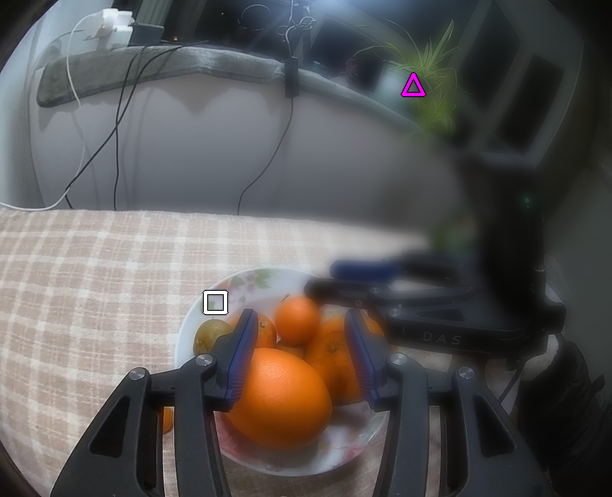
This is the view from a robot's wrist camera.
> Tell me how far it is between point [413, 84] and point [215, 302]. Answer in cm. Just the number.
55.6
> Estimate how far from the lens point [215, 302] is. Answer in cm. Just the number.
17.6
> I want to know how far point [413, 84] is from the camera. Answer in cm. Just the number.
37.5
